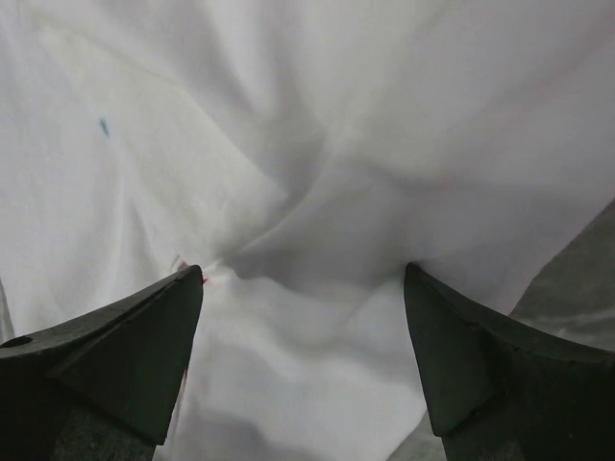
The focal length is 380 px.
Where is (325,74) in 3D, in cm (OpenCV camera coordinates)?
(0.3, -5.2, 12.6)

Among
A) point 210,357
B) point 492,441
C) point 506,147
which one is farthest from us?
point 210,357

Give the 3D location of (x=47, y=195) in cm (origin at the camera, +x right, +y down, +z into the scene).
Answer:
(-13.7, -1.7, 19.1)

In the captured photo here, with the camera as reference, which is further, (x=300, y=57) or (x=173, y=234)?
(x=173, y=234)

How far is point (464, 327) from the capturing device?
3.43 inches

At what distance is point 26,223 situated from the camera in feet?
0.677

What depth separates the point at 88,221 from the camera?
0.191 meters

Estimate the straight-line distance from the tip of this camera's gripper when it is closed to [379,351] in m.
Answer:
0.055

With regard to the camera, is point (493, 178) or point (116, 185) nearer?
point (493, 178)

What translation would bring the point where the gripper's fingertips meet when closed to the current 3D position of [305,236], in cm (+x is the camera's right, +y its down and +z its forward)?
(0.1, -1.5, 0.6)

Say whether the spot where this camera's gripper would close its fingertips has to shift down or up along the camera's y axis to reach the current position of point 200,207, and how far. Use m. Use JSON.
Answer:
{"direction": "up", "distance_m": 0.027}

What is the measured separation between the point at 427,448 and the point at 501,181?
0.142 meters

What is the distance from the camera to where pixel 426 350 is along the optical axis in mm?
117

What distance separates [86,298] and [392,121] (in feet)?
0.655

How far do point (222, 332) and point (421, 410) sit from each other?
105 mm

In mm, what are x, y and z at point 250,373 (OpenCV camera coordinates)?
(-35, 78, 204)

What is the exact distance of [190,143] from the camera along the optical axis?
0.153m

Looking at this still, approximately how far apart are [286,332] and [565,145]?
0.136 meters

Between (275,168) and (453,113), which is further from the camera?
(275,168)

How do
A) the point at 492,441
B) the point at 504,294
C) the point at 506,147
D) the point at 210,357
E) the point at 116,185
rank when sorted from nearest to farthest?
the point at 492,441 < the point at 506,147 < the point at 504,294 < the point at 116,185 < the point at 210,357

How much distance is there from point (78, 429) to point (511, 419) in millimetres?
82

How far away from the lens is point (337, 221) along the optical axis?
14.9cm

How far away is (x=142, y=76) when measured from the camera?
0.481ft

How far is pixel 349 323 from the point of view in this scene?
0.554 feet

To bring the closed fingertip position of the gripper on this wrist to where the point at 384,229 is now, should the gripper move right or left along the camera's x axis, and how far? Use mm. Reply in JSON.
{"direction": "right", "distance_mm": 32}

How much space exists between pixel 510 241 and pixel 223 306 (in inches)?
5.14

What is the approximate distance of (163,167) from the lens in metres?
0.162
